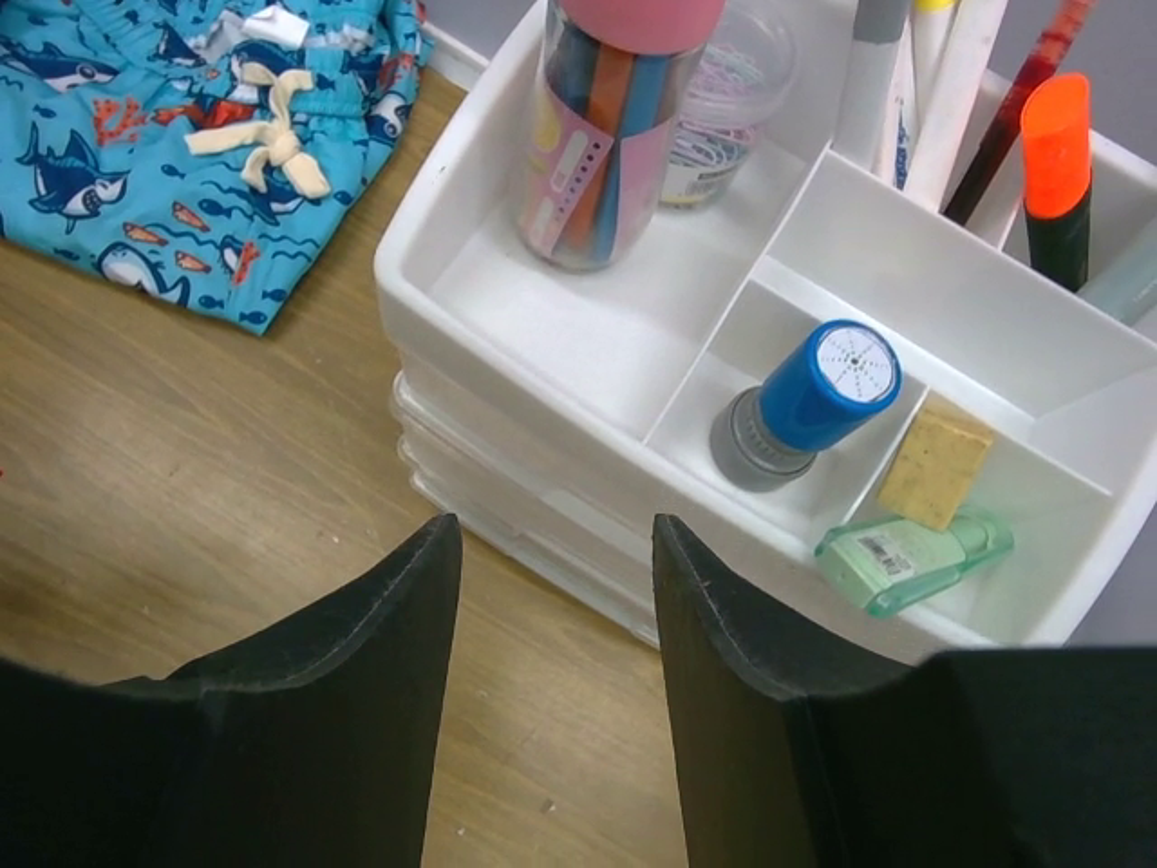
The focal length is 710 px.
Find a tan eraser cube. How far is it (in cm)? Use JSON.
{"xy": [937, 462], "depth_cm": 20.7}
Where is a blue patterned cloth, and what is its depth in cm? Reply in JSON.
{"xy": [105, 80], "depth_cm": 45.8}
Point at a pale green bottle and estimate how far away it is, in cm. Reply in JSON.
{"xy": [886, 565], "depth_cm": 19.2}
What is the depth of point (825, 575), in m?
0.199
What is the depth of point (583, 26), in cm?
16.5
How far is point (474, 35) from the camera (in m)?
0.542
